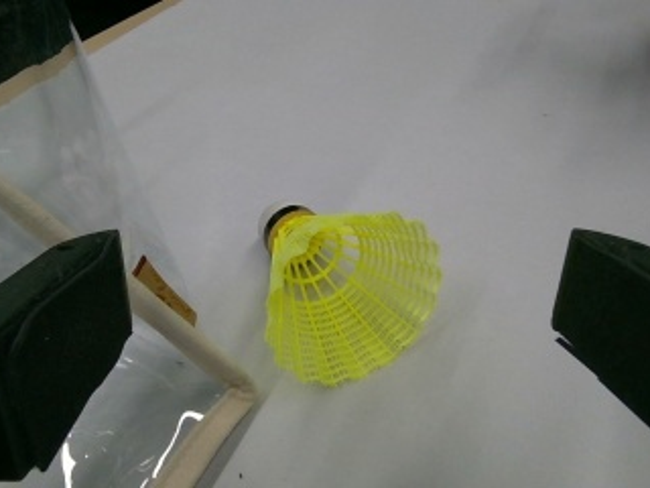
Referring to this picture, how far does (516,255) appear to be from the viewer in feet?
0.633

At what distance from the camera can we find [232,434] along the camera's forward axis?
146 millimetres

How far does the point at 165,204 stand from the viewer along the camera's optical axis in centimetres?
23.4

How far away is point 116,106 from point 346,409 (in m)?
0.281

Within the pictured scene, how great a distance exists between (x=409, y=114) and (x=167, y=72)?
0.204 meters

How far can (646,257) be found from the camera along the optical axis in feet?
0.254

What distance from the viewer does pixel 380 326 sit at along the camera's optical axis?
0.171m

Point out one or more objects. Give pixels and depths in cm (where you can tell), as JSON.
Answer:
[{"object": "clear plastic tote bag", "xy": [3, 204]}, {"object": "yellow shuttlecock", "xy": [348, 291], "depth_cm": 18.2}]

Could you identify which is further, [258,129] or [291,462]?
[258,129]

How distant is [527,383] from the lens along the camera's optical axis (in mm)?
152

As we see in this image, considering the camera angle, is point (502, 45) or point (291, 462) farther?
point (502, 45)

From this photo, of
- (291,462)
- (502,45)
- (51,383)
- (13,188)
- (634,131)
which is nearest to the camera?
(51,383)

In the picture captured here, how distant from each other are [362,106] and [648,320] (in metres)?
0.242

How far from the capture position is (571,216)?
207 mm

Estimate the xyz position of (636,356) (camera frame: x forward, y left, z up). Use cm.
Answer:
(7.4, -5.2, -1.9)

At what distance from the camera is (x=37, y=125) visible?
0.307 meters

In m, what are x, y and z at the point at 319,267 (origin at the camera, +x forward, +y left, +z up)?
(0.191, 0.002, -0.010)

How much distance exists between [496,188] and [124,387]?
191 millimetres
